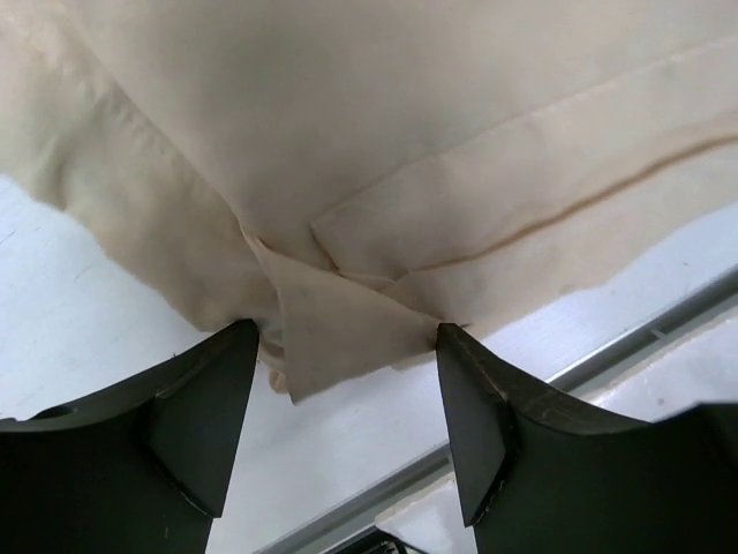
<question>how far do I still have to push forward to be even with the trousers seen at [381, 139]
A) 2.7in B) 1.5in</question>
<answer>B</answer>
<question>quick check: the trousers seen at [381, 139] left or right of the tool tip
A) left B) right</question>
<answer>B</answer>
